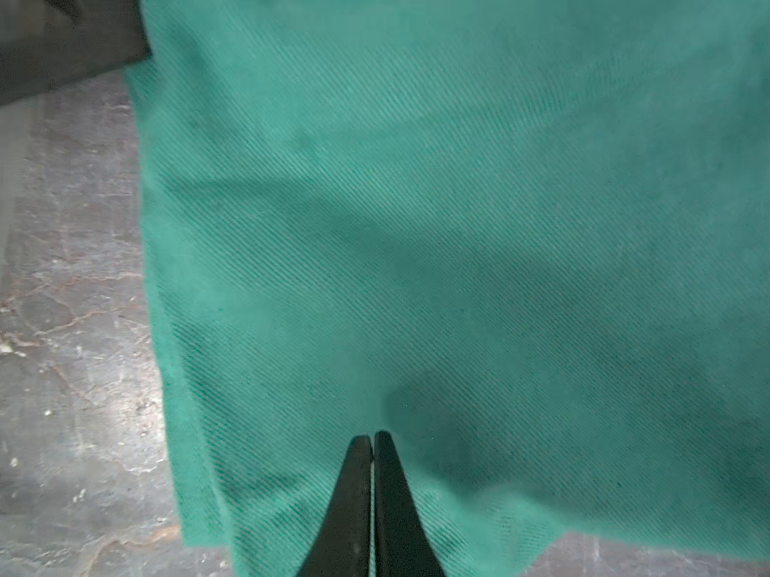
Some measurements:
The dark green trousers @ column 467, row 200: still ahead of the fingertips after they advance 1 inch in the direction they face? Answer in JSON.
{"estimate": true}
From what the wrist cam shows, up or down to be dead-on the dark green trousers @ column 467, row 200? Answer in JSON.
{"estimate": "up"}
With respect to the gripper, is the dark green trousers @ column 467, row 200 located on the left or on the right? Answer in JSON.
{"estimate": "right"}
